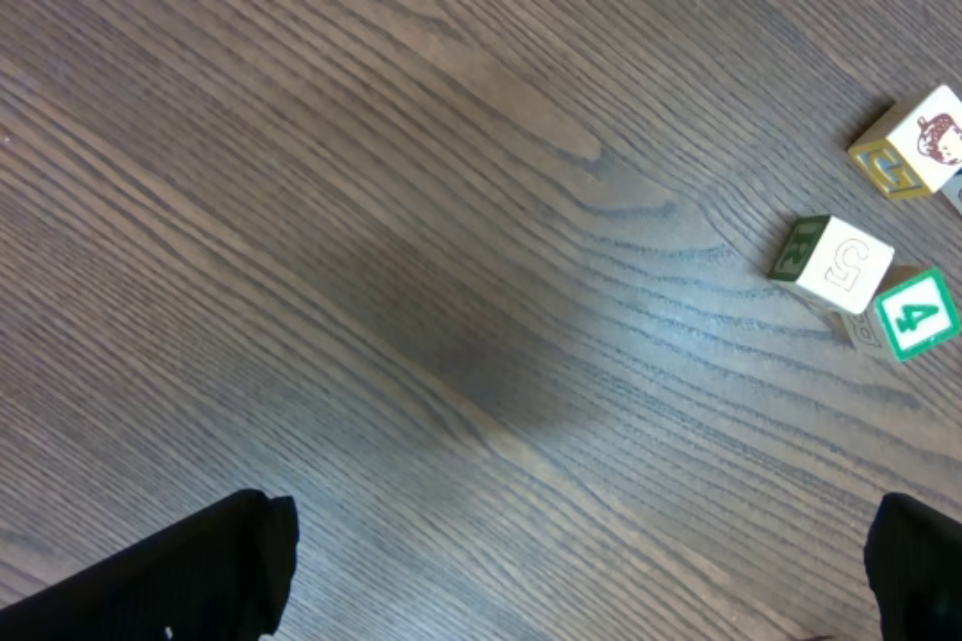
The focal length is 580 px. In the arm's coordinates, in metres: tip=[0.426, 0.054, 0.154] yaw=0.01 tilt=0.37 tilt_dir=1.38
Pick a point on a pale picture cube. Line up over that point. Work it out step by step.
Pale picture cube: at (832, 264)
Where the gripper would land: (528, 366)
Error right in the picture ≈ 0.117 m
Error up in the picture ≈ 0.045 m
Picture right, in the arm's axes = (cos(yaw), sin(yaw)) = (cos(0.01), sin(0.01)) = (1.000, 0.010)
Picture up, in the arm's axes = (-sin(yaw), cos(yaw)) = (-0.010, 1.000)
Move = error right × picture right + error up × picture up = 0.117 × (1.000, 0.010) + 0.045 × (-0.010, 1.000) = (0.117, 0.046) m
New position = tip + move = (0.426, 0.054) + (0.117, 0.046) = (0.543, 0.100) m
Length of the move = √(0.117² + 0.046²) = 0.126 m
Already lined up (within 0.02 m)? 0.126 ≥ 0.02, so no
